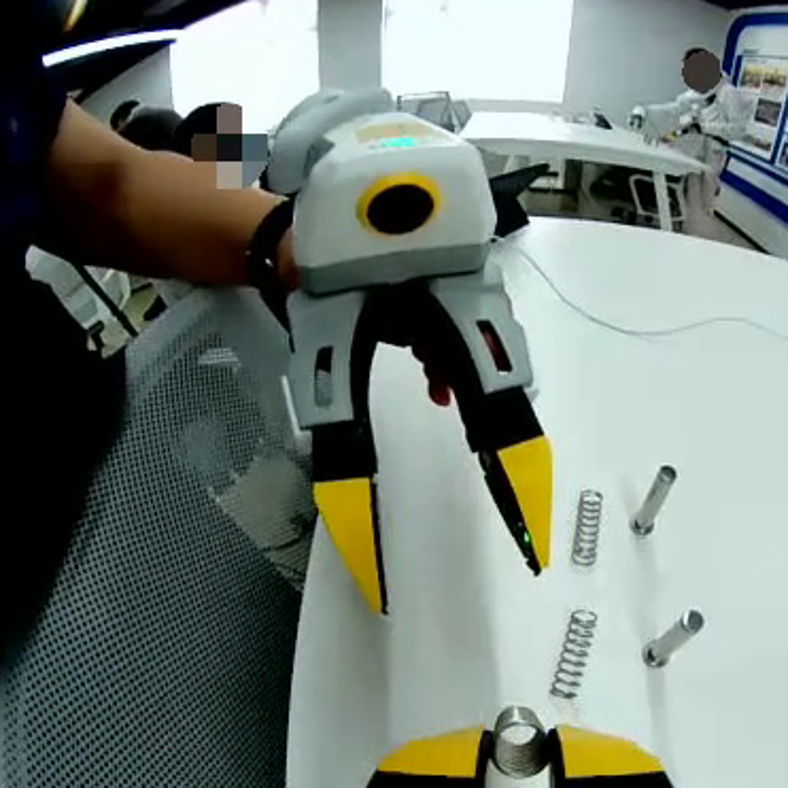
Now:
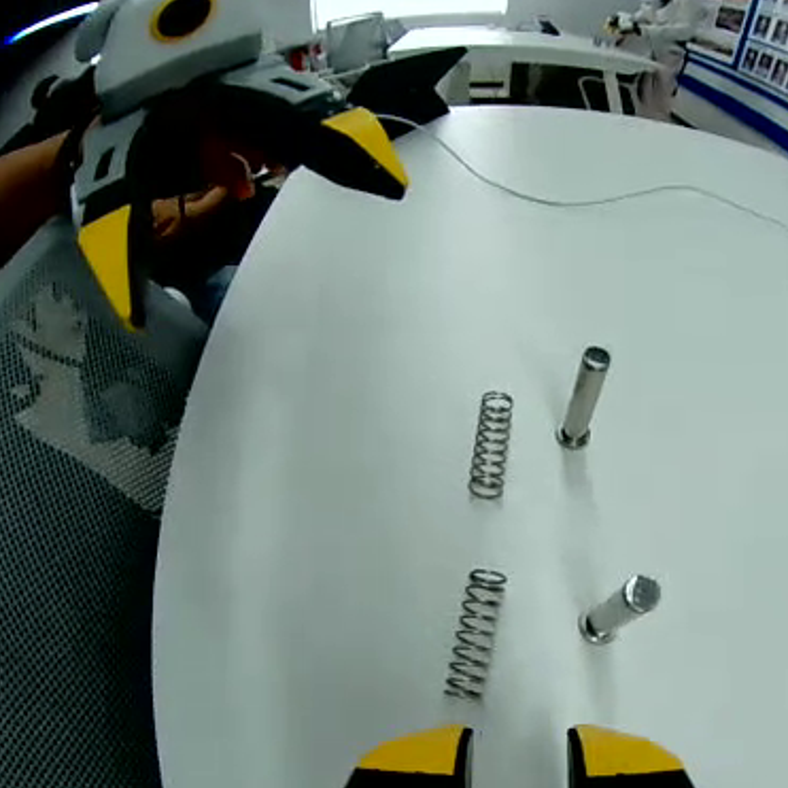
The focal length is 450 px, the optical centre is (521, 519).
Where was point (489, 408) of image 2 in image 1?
[586, 502]
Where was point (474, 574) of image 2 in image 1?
[574, 614]
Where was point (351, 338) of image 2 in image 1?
hidden
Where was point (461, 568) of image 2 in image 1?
[565, 609]
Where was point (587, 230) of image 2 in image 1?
[653, 359]
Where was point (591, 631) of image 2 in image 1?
[651, 658]
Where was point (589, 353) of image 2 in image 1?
[662, 470]
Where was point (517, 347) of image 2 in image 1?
[603, 456]
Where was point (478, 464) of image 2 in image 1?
[578, 541]
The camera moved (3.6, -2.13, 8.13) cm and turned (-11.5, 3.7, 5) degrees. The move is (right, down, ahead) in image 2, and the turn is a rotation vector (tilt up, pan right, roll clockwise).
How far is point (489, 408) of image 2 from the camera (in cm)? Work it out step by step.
Same point in image 1: (586, 502)
Lens distortion: small
Corrected for the turn = (586, 502) rotated by (11.5, -3.7, -5) degrees = (552, 406)
Shift in x = 552 - 489 = 63 px
Pixels from centre = 552 - 521 = 31 px
Depth = (focal length × move right - pixels from centre × move ahead) / shift = (450 × 3.6 - 31 × 8.13) / 63 = (1620 - 252.03) / 63 = 1367.97 / 63 = 21.7 cm
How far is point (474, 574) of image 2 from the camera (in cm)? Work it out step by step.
Same point in image 1: (574, 614)
Lens distortion: small
Corrected for the turn = (574, 614) rotated by (11.5, -3.7, -5) degrees = (548, 519)
Shift in x = 548 - 474 = 74 px
Pixels from centre = 548 - 521 = 27 px
Depth = (focal length × move right - pixels from centre × move ahead) / shift = (450 × 3.6 - 27 × 8.13) / 74 = (1620 - 219.51) / 74 = 1400.49 / 74 = 18.9 cm
